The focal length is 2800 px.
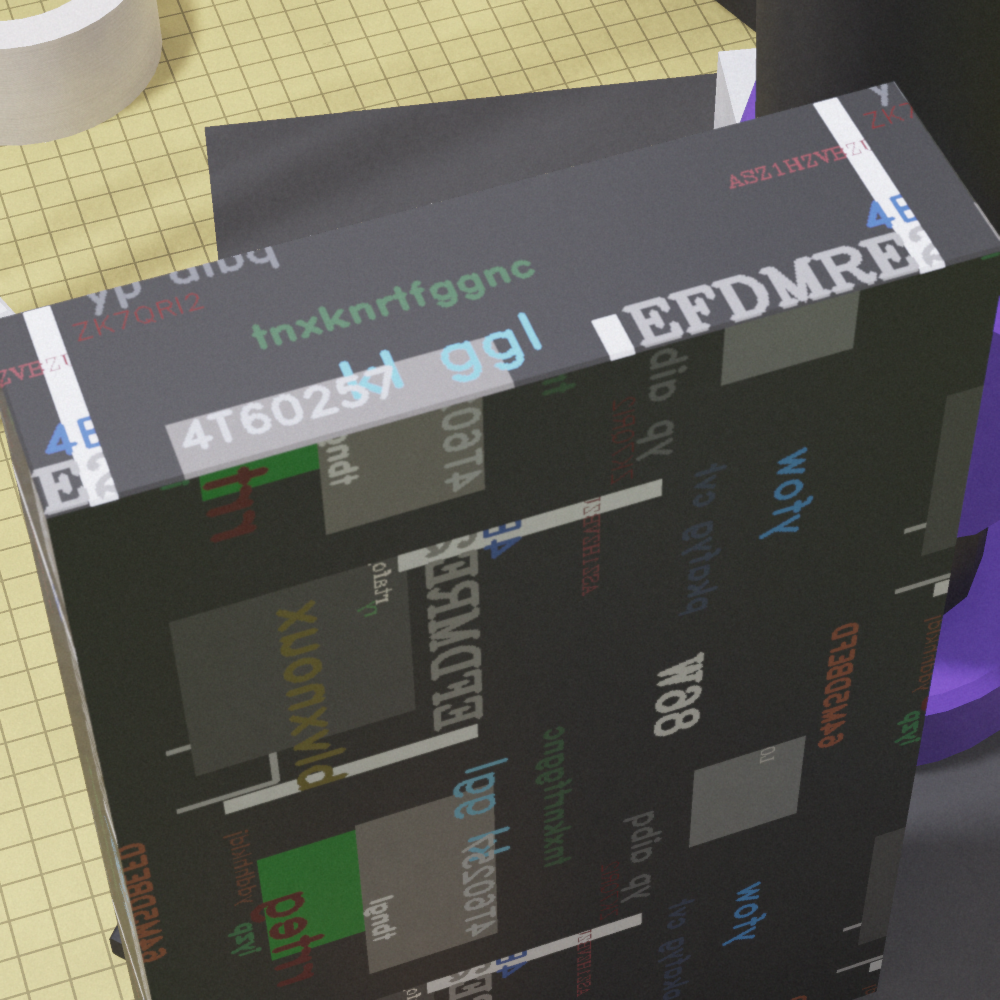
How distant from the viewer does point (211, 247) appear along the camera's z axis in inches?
40.50

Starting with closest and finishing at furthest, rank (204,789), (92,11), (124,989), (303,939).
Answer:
(204,789), (303,939), (124,989), (92,11)

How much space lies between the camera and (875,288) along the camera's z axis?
0.581 meters

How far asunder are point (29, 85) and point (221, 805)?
47.8cm

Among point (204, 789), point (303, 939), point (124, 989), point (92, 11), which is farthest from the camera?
point (92, 11)

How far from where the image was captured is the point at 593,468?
0.593 m

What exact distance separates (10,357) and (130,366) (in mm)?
25

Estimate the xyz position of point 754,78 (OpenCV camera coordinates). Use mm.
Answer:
(91, -151, 1003)

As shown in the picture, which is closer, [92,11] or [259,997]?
[259,997]

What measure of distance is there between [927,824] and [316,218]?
33.5 centimetres

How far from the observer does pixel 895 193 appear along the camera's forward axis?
0.597 metres

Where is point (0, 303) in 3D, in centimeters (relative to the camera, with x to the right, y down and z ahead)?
(-16.9, -6.6, 94.6)

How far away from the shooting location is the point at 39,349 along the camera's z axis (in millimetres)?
572

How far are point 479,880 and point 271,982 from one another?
5.8 cm

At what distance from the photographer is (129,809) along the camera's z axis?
62.5 cm

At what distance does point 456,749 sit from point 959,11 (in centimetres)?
21.5

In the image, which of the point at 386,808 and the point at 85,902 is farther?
the point at 85,902

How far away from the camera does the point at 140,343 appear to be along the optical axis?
1.878 feet

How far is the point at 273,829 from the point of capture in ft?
2.136

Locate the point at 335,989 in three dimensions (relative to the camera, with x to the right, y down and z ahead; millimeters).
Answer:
(-42, 125, 715)

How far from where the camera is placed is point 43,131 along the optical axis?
1062 millimetres

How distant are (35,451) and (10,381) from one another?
20mm

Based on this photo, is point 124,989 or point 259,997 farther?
point 124,989
